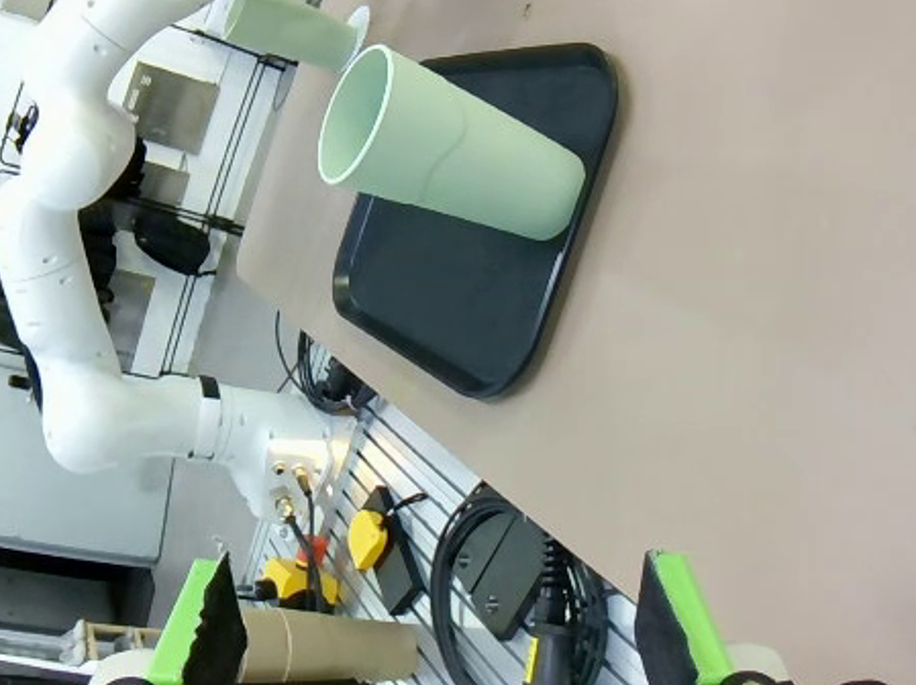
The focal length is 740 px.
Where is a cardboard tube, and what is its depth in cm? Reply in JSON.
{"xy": [296, 645], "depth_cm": 69.0}
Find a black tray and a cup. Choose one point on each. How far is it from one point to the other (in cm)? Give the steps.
Black tray: at (453, 292), depth ≈ 57.9 cm
Cup: at (409, 139), depth ≈ 39.1 cm
Offset in the image plane ≈ 7.4 cm
Depth offset = 57.9 − 39.1 = 18.8 cm
Distance = √(offset in the image plane² + depth offset²) = √(7.4² + 18.8²) = 20.2 cm
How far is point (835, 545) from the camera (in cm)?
28.3
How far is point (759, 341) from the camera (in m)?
0.339
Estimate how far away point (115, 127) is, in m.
0.762
